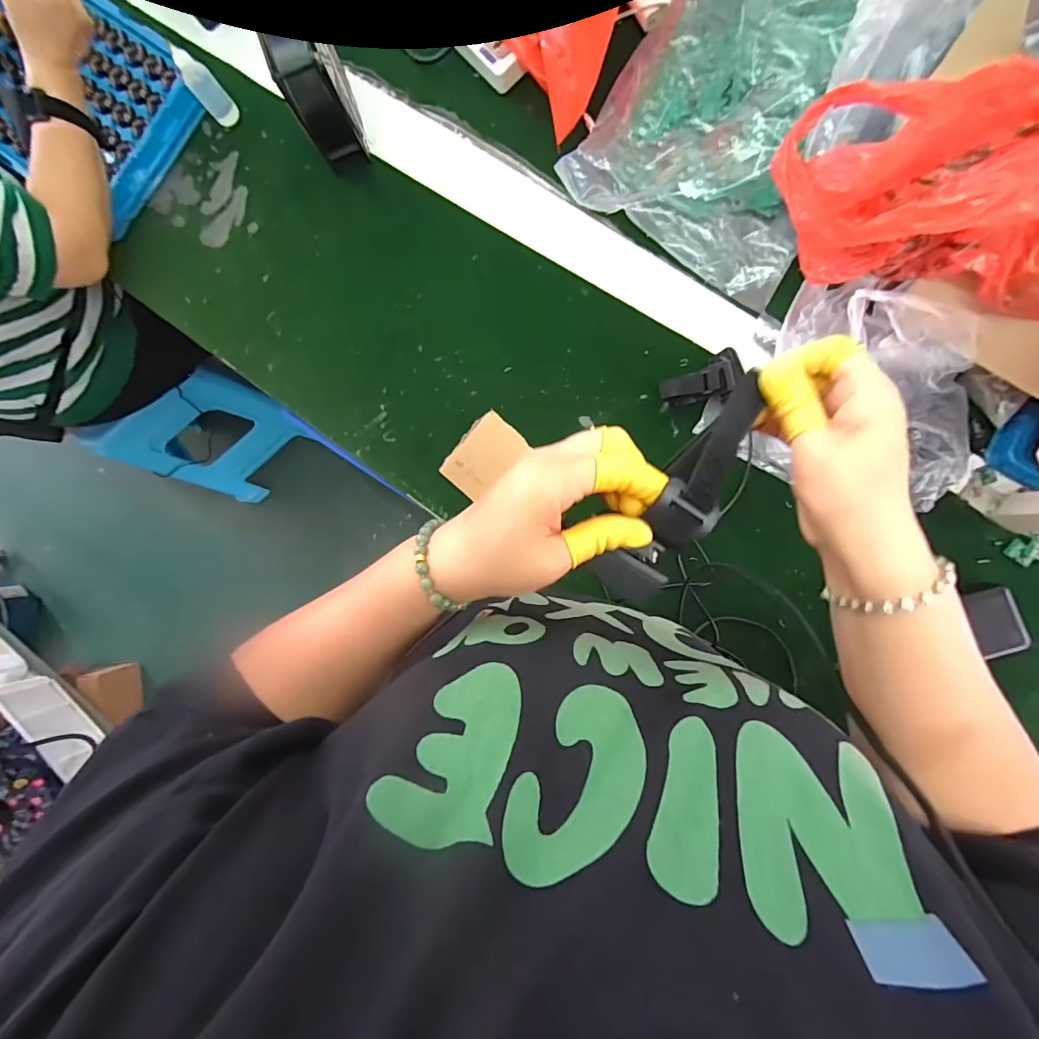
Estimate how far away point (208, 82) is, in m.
0.629
